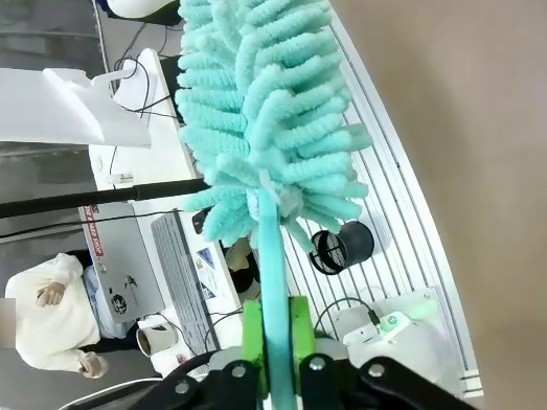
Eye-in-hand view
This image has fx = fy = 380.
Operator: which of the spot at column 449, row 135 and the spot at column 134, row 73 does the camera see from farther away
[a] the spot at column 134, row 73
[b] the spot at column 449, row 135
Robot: [a] the spot at column 134, row 73
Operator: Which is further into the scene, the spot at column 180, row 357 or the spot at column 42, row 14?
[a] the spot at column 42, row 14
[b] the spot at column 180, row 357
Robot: [a] the spot at column 42, row 14
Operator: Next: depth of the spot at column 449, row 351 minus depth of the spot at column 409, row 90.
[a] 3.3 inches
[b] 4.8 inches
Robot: [b] 4.8 inches
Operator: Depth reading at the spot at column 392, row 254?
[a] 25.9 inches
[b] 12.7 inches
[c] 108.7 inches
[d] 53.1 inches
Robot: [a] 25.9 inches
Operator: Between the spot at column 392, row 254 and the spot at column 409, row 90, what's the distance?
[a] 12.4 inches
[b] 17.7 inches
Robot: [a] 12.4 inches
